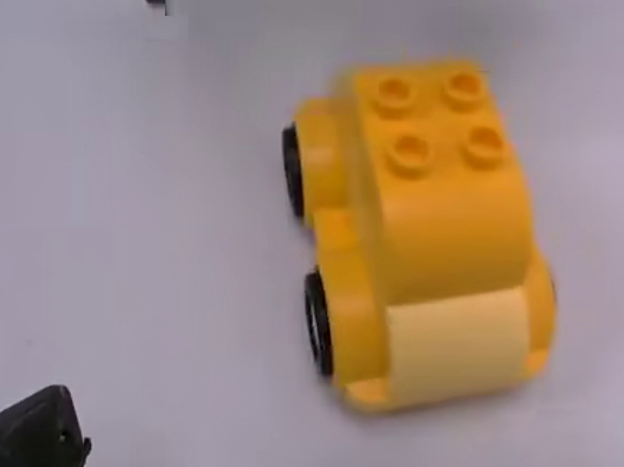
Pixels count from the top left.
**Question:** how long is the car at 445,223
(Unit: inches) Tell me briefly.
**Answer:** At full length, the car at 445,223 measures close to 3.3 inches.

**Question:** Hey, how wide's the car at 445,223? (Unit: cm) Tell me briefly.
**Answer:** From the image, the width of the car at 445,223 is estimated at 5.5 centimeters.

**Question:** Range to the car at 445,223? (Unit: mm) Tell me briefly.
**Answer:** The distance between the lens and the car at 445,223 is 122 millimeters.

